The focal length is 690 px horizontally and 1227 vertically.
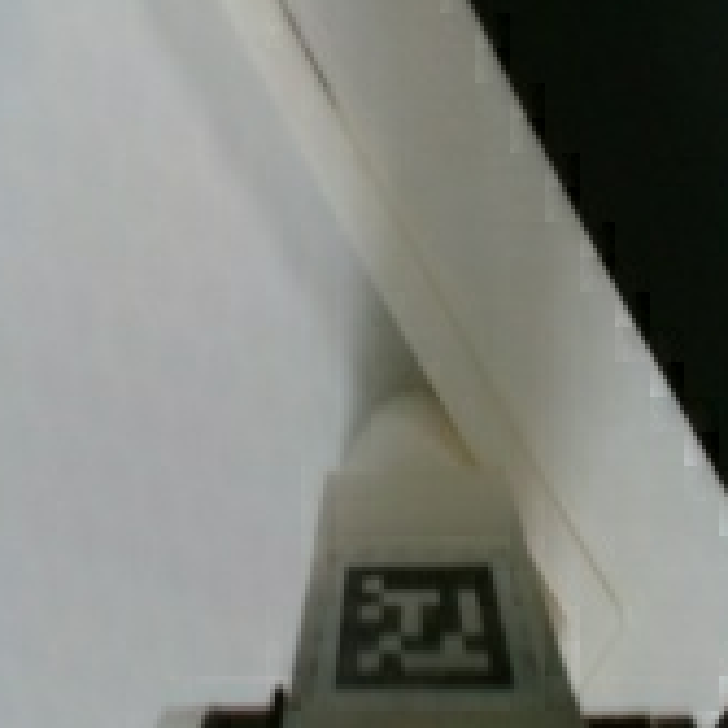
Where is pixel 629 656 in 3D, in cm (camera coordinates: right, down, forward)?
(4.7, 2.9, 12.0)

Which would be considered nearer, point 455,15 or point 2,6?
point 455,15

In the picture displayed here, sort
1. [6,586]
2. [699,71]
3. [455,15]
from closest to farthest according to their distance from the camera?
[455,15] → [699,71] → [6,586]

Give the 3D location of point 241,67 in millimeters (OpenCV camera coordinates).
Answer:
(-24, -32, 135)

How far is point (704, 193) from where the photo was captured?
0.444ft

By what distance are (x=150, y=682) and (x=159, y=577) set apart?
0.58 inches

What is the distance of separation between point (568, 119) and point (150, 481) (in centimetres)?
9.6

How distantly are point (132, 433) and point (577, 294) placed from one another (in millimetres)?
92

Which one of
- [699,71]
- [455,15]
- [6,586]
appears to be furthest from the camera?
[6,586]

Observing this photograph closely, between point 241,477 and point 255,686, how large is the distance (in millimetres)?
28

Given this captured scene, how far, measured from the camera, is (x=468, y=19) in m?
0.107

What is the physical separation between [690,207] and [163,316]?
0.351 ft

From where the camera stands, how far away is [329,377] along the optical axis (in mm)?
143

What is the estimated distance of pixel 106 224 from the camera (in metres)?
0.141

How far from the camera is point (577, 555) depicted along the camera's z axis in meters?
0.118

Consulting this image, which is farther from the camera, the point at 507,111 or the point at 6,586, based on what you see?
the point at 6,586

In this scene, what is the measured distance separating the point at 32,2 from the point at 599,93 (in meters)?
0.110

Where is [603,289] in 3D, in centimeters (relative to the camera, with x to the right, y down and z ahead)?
(3.9, -0.7, 11.1)

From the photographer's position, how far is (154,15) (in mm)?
135

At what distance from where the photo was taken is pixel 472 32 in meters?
0.107

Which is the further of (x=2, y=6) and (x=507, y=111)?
(x=2, y=6)

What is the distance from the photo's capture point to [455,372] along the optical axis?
0.377ft

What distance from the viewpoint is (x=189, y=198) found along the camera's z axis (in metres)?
0.139
